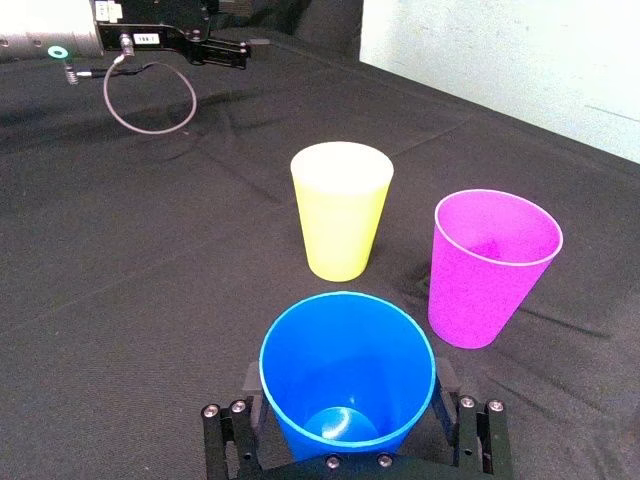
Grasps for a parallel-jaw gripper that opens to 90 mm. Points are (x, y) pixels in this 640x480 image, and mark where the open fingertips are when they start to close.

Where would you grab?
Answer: [[410, 237], [561, 291]]

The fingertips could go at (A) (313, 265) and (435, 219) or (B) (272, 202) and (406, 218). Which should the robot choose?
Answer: B

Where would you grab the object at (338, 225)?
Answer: [[277, 199], [402, 205]]

